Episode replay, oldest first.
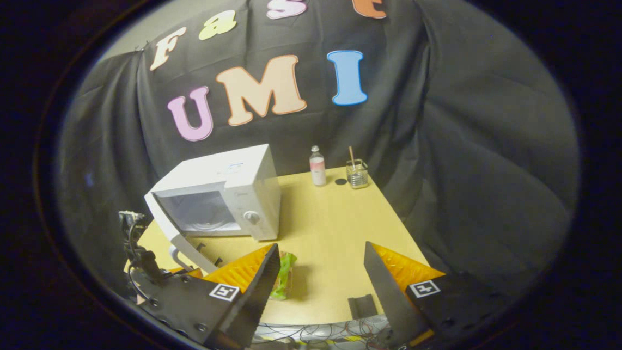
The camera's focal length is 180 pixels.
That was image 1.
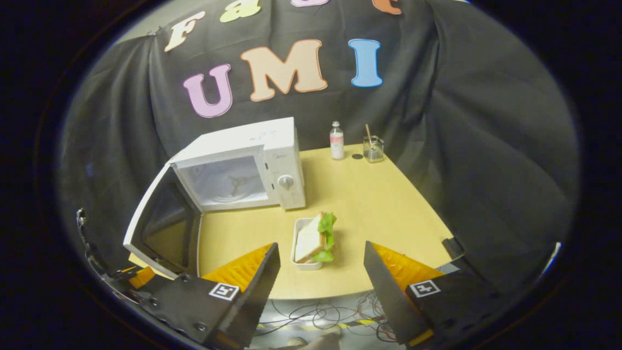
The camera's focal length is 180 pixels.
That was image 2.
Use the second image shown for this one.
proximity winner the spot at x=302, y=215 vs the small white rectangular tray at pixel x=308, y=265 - the small white rectangular tray at pixel x=308, y=265
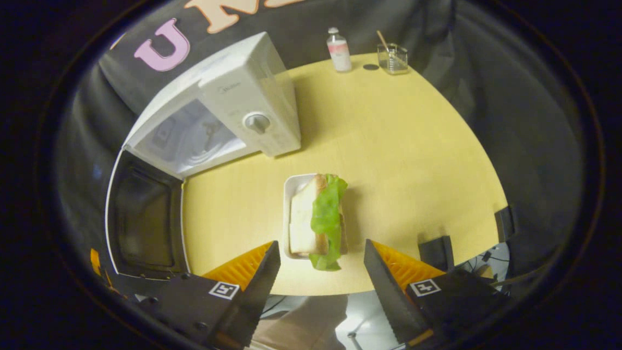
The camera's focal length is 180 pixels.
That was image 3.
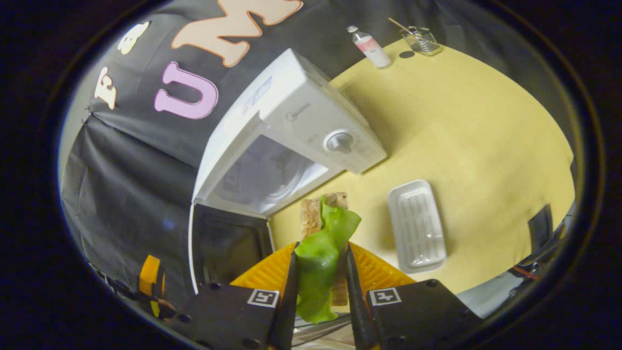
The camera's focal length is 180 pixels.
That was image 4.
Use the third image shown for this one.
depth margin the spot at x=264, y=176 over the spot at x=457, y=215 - 157 millimetres
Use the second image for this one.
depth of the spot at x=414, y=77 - 668 millimetres
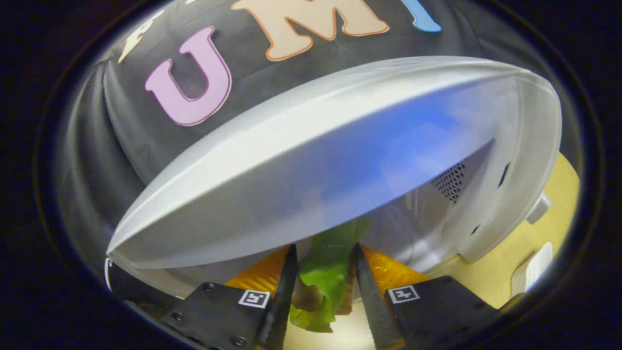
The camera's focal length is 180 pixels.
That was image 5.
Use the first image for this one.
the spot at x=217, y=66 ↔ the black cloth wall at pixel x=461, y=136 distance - 1159 millimetres
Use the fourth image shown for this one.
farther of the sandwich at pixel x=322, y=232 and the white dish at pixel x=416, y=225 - the white dish
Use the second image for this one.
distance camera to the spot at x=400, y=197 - 544 millimetres
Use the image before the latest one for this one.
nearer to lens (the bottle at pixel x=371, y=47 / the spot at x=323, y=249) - the spot at x=323, y=249
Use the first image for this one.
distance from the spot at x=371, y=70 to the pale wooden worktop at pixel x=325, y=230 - 785 millimetres
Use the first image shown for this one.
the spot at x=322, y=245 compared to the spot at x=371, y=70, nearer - the spot at x=322, y=245
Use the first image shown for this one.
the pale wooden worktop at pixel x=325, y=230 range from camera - 537 millimetres
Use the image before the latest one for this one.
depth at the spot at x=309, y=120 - 213 millimetres
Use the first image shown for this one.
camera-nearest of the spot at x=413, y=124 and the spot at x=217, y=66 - the spot at x=217, y=66
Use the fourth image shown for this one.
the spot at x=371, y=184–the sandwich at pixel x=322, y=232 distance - 250 millimetres
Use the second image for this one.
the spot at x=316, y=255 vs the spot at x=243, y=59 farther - the spot at x=243, y=59
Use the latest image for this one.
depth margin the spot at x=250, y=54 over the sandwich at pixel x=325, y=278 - 208 millimetres
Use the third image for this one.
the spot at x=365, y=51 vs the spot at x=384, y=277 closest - the spot at x=384, y=277
